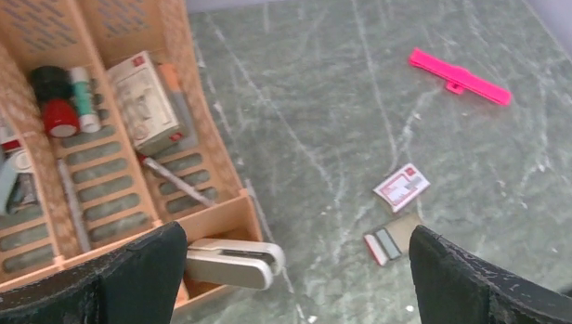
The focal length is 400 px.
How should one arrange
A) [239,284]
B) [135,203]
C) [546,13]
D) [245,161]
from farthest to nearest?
[546,13]
[245,161]
[135,203]
[239,284]

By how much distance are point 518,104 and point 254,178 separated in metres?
0.428

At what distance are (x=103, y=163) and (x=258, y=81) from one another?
220 millimetres

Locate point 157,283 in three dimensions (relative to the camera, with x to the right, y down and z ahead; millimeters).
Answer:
(-39, 37, 122)

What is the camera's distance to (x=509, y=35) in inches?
26.46

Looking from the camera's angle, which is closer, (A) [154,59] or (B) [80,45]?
(B) [80,45]

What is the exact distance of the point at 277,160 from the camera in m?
0.500

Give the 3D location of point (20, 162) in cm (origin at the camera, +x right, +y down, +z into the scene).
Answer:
(-26.8, 0.1, 42.1)

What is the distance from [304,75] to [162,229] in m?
0.463

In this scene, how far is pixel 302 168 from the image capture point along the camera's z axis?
498 millimetres

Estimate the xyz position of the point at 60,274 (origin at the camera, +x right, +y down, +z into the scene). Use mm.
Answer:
(-53, 27, 96)

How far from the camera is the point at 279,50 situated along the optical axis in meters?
0.583

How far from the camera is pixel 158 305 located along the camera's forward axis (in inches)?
4.79

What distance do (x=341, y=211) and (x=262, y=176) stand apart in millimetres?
104

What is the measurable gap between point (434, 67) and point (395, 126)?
0.124m

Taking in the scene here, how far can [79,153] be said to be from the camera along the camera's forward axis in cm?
46.5

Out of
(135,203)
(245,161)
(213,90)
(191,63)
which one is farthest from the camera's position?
(213,90)

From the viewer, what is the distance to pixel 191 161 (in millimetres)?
481

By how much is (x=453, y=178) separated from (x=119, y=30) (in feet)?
1.483

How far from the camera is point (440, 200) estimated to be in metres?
0.503

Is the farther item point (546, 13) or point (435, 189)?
point (546, 13)

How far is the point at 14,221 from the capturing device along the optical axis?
42.3 cm
